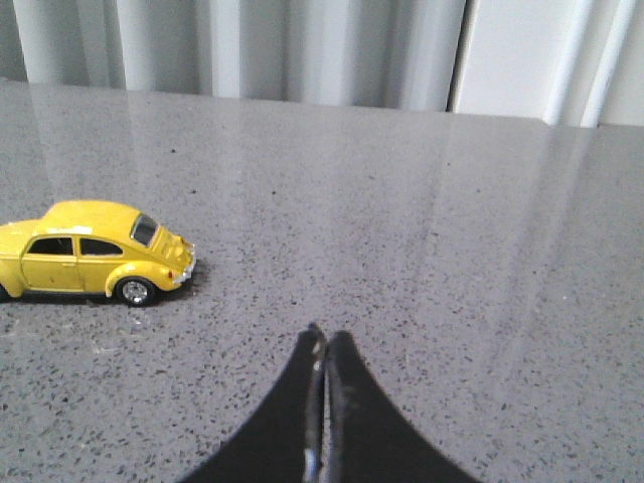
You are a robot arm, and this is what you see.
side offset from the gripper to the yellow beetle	Left: 4.5 inches
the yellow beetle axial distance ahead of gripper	5.0 inches
